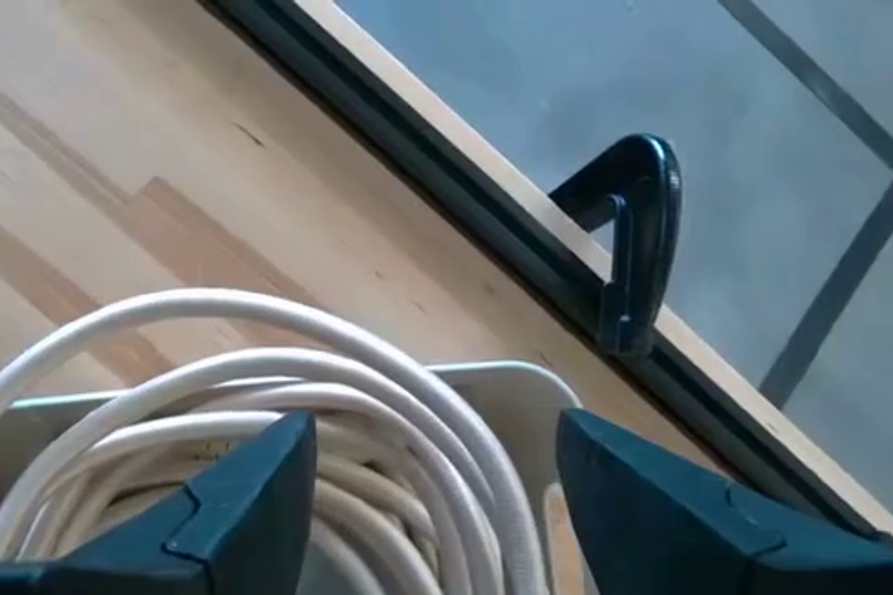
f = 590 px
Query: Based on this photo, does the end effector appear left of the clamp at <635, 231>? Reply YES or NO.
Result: YES
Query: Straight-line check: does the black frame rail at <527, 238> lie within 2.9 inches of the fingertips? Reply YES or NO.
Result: NO
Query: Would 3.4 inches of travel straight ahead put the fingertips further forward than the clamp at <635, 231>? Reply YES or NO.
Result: NO
